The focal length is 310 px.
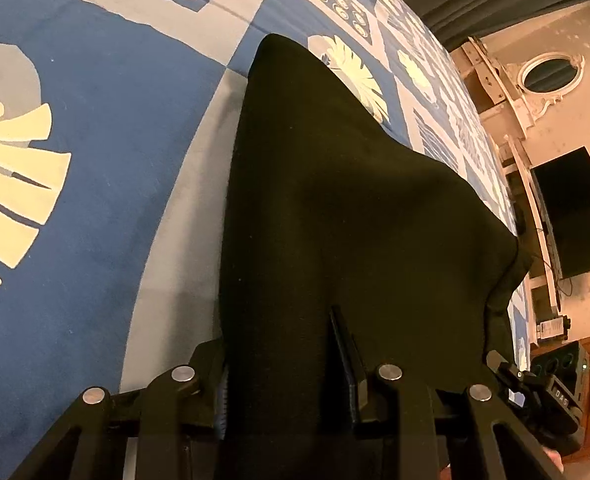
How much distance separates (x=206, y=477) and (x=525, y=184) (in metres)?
2.196

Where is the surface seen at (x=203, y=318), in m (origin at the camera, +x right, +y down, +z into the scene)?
(-0.039, 0.034, 0.123)

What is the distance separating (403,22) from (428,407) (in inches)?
40.55

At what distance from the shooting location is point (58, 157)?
9.7 cm

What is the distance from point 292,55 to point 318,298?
0.149 metres

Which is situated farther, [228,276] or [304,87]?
[304,87]

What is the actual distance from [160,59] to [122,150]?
0.071 metres

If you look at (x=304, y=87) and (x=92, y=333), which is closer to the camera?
(x=92, y=333)

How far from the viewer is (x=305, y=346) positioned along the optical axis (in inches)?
3.94

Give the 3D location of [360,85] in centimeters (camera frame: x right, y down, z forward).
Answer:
(7.4, -17.3, 30.4)

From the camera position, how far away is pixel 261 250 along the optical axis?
0.363ft

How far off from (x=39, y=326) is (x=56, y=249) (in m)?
0.030

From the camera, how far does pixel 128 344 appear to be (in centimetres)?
9.9

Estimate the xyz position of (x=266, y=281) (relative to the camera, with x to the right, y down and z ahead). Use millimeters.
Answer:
(-10, 15, 106)

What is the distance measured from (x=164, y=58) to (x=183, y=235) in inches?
4.40

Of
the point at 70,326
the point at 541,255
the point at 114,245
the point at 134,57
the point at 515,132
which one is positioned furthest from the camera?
the point at 515,132

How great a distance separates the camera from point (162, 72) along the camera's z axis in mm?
143

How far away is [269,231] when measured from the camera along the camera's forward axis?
0.375 ft

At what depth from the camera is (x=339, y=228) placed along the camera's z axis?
0.143m

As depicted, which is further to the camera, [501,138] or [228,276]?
[501,138]

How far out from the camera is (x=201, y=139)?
0.149 meters

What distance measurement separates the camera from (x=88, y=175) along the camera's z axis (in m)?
0.105

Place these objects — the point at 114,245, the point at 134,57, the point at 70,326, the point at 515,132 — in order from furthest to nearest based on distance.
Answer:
the point at 515,132, the point at 134,57, the point at 114,245, the point at 70,326
